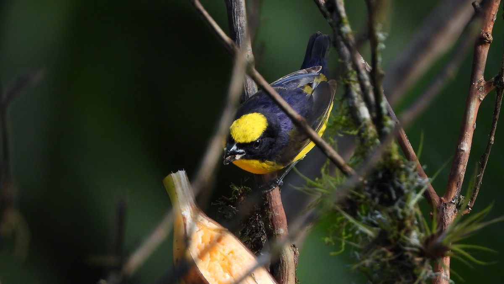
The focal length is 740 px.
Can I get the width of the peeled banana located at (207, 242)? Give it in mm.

40 mm, roughly.

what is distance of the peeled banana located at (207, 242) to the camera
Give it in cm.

Around 48.5 cm.

